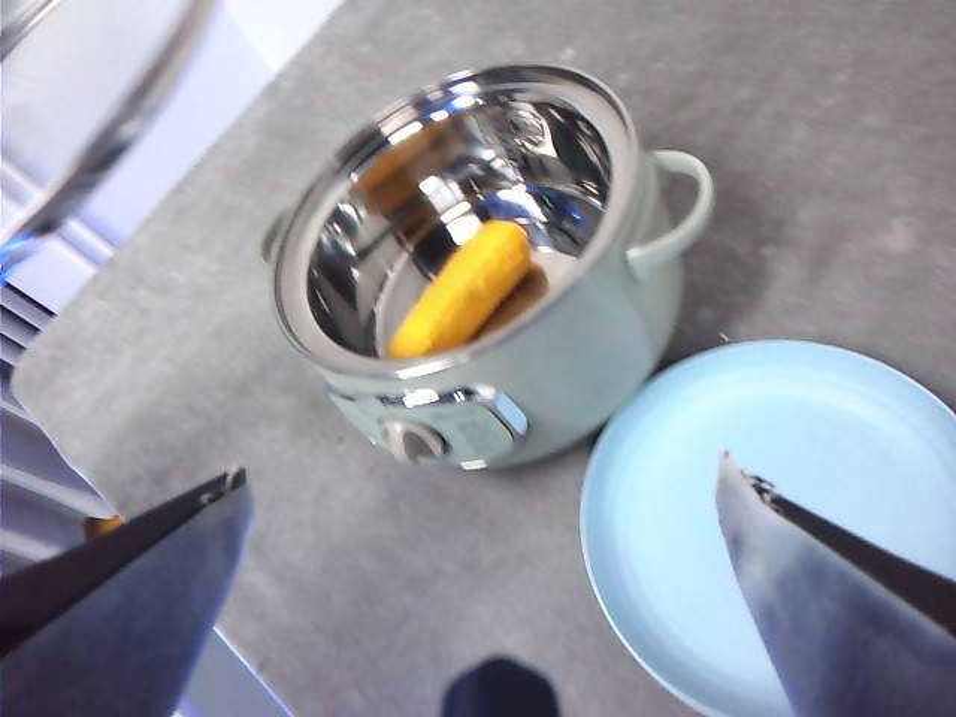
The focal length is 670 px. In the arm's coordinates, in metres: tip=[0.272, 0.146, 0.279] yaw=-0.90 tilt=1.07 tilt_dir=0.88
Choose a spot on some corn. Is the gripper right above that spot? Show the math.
Corn: at (460, 289)
Going straight down, the gripper lands: below the image
Gap right in the image ≈ -0.083 m
Gap up in the image ≈ 0.235 m
Image right, in the arm's axes = (cos(yaw), sin(yaw)) = (cos(-0.90), sin(-0.90)) = (0.622, -0.783)
Image up, in the arm's axes = (-sin(yaw), cos(yaw)) = (0.783, 0.622)
Move = gap right × image right + gap up × image up = -0.083 × (0.622, -0.783) + 0.235 × (0.783, 0.622) = (0.132, 0.211) m
Goal = tip + move = (0.272, 0.146) + (0.132, 0.211) = (0.404, 0.357) m
Distance to move = √(0.132² + 0.211²) = 0.249 m
Lined up (within 0.02 m)? 0.249 ≥ 0.02, so no
